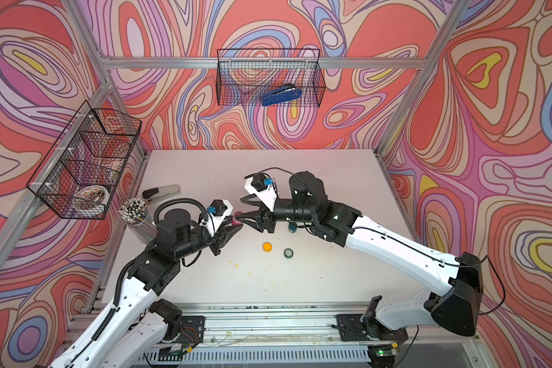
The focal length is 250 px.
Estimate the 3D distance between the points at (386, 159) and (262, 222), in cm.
92.0
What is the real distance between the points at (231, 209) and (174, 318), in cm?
33.5
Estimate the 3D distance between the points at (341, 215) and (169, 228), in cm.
36.0
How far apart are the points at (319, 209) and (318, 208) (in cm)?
0.8
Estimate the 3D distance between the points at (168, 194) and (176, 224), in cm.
56.5
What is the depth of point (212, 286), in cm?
112.0
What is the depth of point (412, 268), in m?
0.444
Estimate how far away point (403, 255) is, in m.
0.453
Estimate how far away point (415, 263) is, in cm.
44.1
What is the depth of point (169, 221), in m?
0.534
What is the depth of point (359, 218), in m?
0.516
